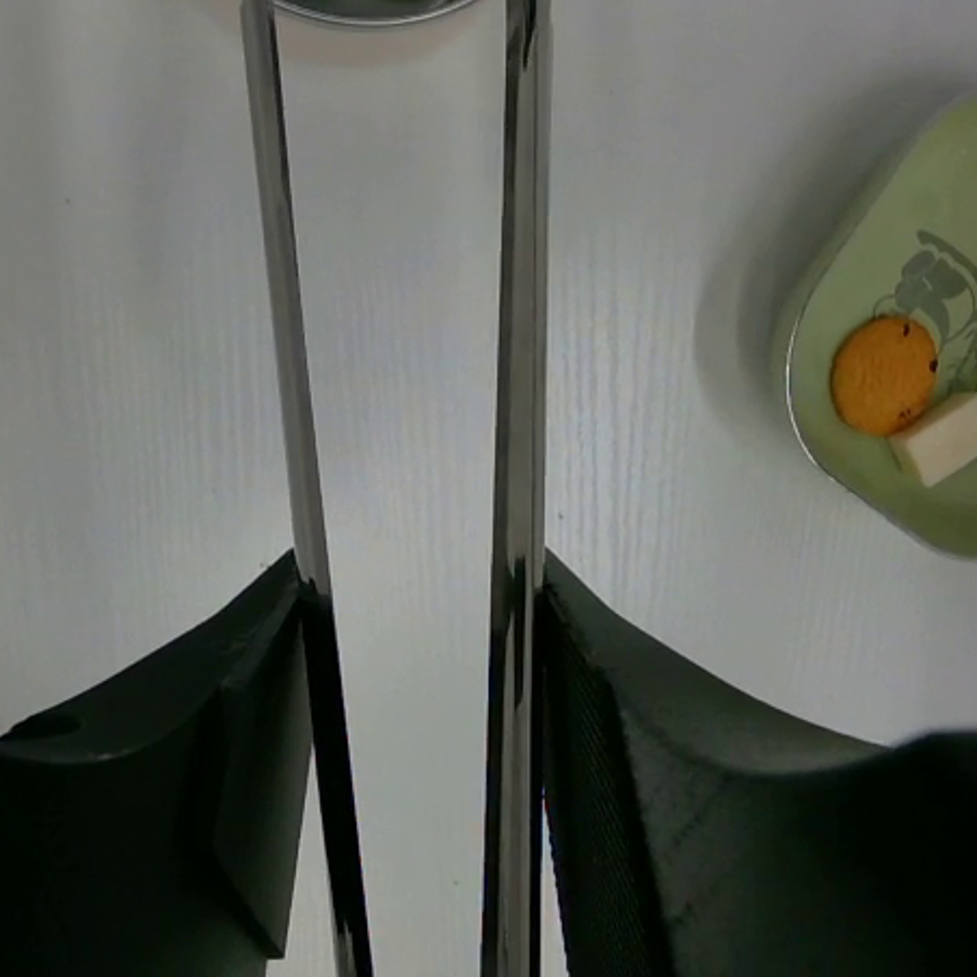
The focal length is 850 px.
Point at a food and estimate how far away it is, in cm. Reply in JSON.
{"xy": [885, 362], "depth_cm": 30.2}
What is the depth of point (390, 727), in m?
0.32
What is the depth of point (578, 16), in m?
0.27
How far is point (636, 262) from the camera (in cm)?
29.0
